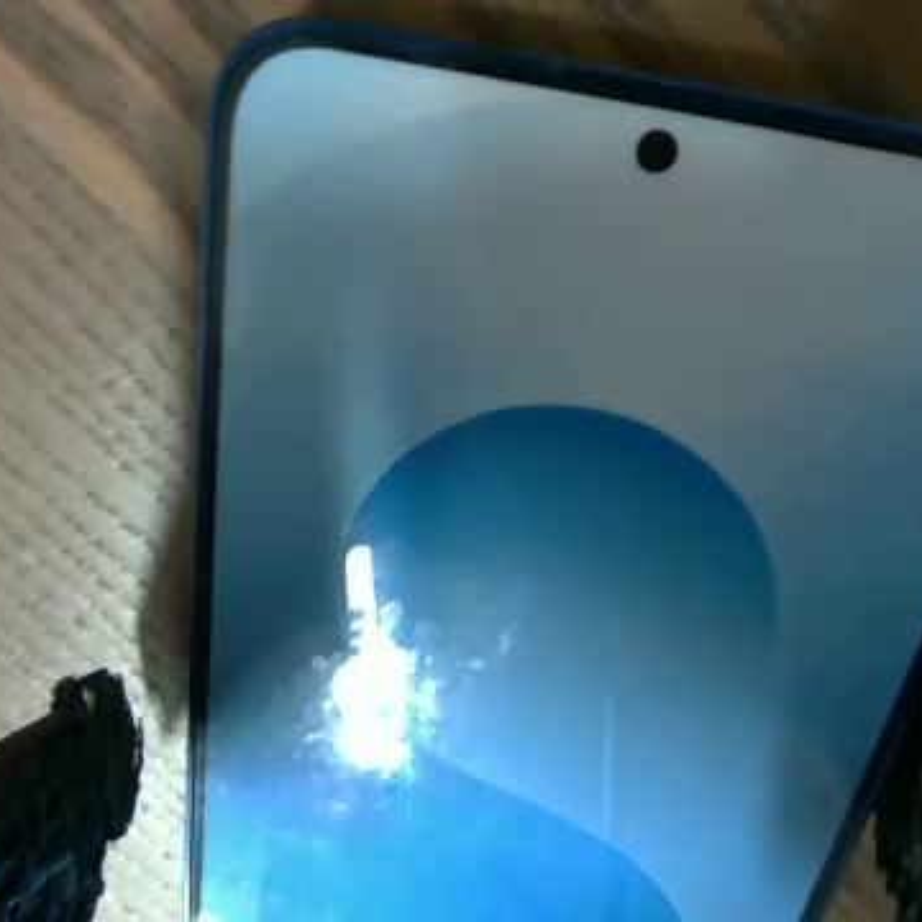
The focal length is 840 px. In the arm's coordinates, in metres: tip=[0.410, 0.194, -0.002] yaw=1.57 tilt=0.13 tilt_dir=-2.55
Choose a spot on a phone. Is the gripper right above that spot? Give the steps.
Phone: pixel (646, 323)
Going straight down, the gripper lands at: (494, 756)
Gap right in the image ≈ 0.014 m
Gap up in the image ≈ 0.049 m
Image right, in the arm's axes = (cos(yaw), sin(yaw)) = (cos(1.57), sin(1.57)) = (0.001, 1.000)
Image up, in the arm's axes = (-sin(yaw), cos(yaw)) = (-1.000, 0.001)
Move = gap right × image right + gap up × image up = 0.014 × (0.001, 1.000) + 0.049 × (-1.000, 0.001) = (-0.049, 0.014) m
Goal = tip + move = (0.410, 0.194) + (-0.049, 0.014) = (0.361, 0.208) m
Length of the move = √((-0.049)² + 0.014²) = 0.051 m
Lined up (within 0.02 m)? 0.051 ≥ 0.02, so no
